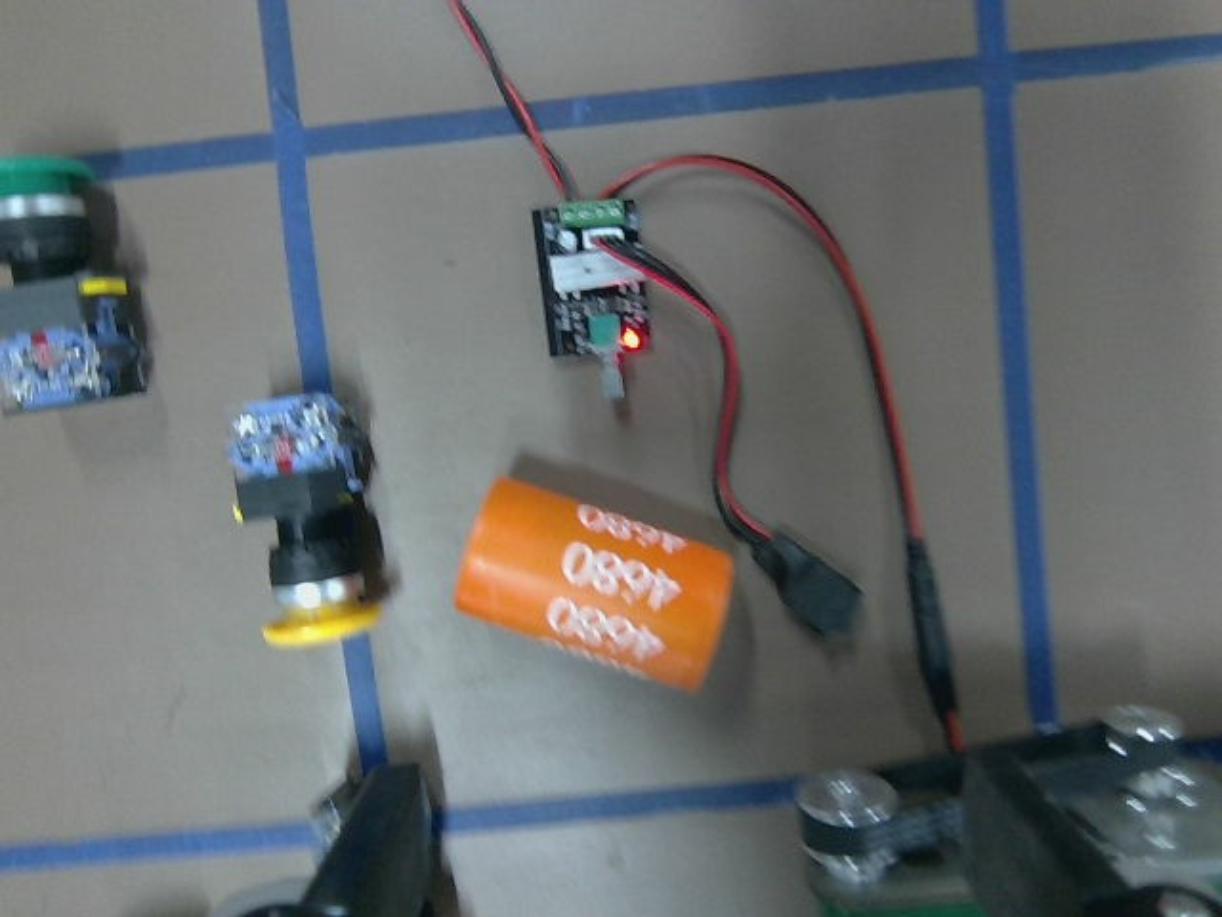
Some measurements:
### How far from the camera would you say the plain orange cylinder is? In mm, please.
approximately 268 millimetres

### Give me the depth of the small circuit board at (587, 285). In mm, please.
approximately 293 millimetres

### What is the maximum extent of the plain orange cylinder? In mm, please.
approximately 80 millimetres

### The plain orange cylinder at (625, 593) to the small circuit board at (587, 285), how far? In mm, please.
approximately 102 millimetres

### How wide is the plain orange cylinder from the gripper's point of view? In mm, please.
approximately 46 millimetres

